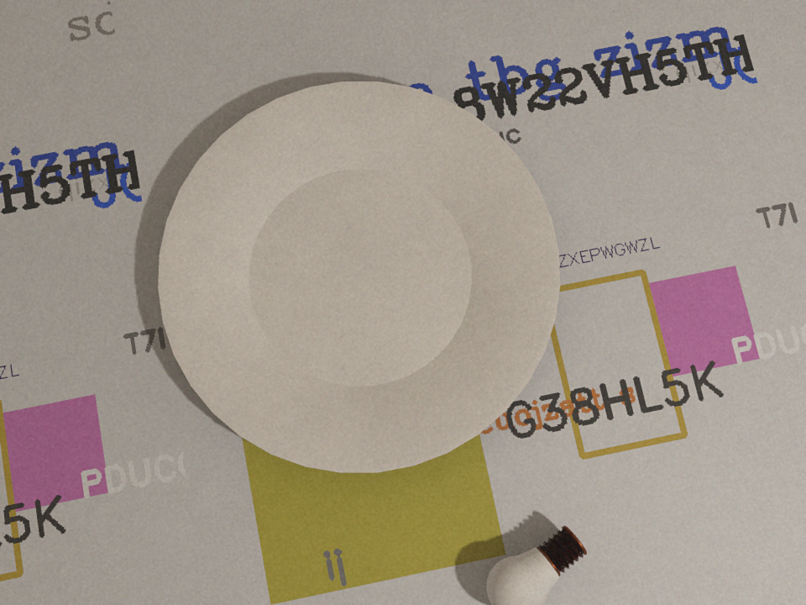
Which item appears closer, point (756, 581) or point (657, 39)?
point (756, 581)

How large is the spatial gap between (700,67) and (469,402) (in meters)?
0.21

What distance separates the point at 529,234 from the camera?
497mm

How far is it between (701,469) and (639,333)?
0.07 m

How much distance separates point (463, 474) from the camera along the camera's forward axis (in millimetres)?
488

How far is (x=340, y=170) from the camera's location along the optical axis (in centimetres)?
51.3

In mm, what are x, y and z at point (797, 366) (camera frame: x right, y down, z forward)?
(193, 31, 499)

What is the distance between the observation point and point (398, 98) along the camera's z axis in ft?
1.67

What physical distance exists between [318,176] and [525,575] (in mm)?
216

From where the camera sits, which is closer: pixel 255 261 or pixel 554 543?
pixel 554 543

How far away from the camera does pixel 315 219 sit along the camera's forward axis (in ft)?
1.67

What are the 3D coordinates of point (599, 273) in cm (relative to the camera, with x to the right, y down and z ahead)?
(9.8, -1.4, 50.8)

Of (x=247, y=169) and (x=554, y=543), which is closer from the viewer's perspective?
(x=554, y=543)

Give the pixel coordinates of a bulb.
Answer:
[533, 570]

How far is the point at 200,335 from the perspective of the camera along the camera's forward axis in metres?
0.49

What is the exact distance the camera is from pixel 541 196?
19.60 inches

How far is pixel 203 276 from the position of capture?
0.49 metres

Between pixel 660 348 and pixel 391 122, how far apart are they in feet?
0.57
